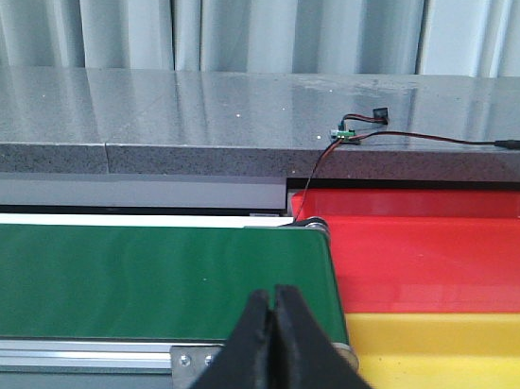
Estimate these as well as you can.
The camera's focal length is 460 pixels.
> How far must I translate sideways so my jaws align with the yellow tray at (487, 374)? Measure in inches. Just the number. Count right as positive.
6.3
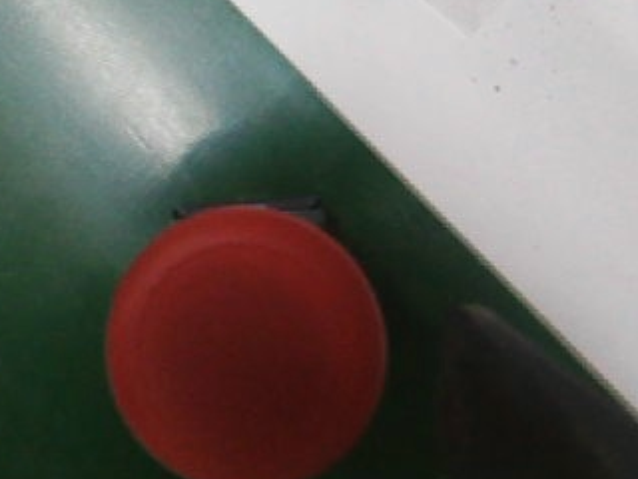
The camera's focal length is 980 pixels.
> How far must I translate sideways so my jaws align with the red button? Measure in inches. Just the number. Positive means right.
0.2
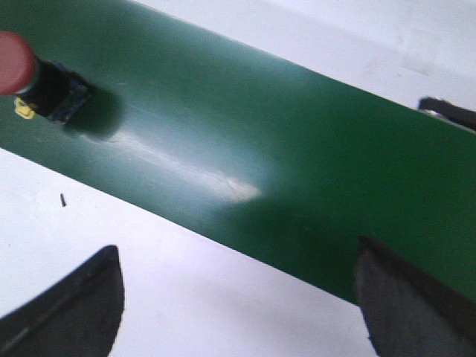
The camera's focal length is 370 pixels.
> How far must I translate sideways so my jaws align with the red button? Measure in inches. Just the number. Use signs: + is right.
-5.1
